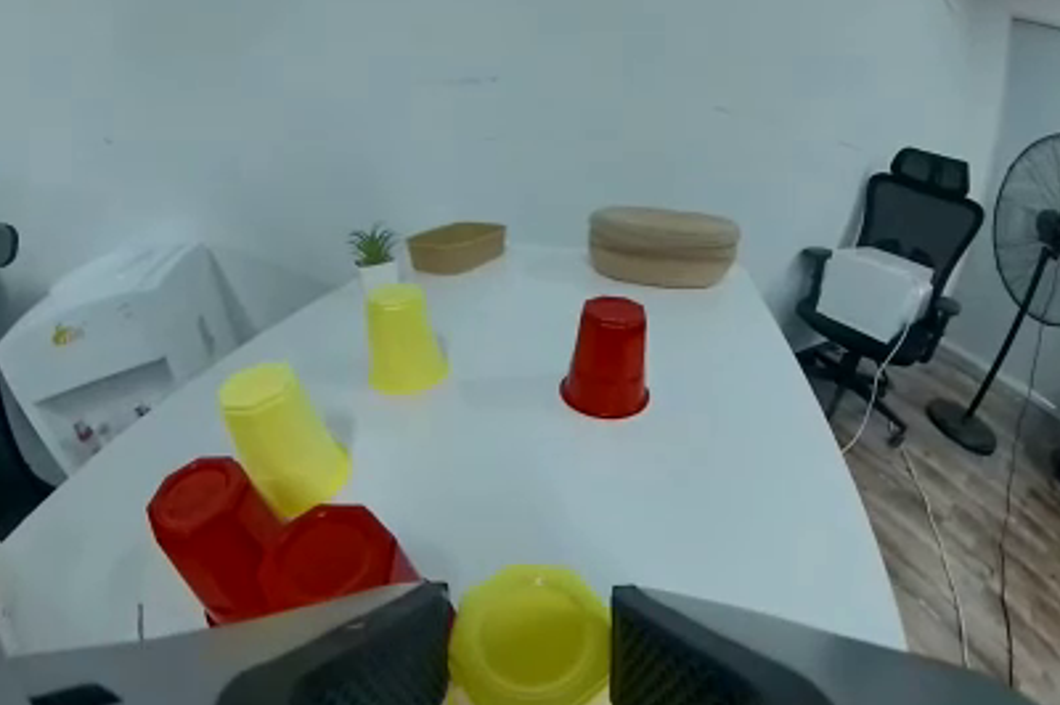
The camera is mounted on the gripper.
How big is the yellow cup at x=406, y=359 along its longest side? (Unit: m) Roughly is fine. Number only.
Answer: 0.09
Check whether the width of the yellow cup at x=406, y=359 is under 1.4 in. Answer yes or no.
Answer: no
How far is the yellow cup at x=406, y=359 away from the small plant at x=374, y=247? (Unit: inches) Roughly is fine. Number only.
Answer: 10
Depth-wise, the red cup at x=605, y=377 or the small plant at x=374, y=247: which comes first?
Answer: red cup
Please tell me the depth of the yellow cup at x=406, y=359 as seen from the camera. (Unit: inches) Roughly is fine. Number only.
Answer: 13
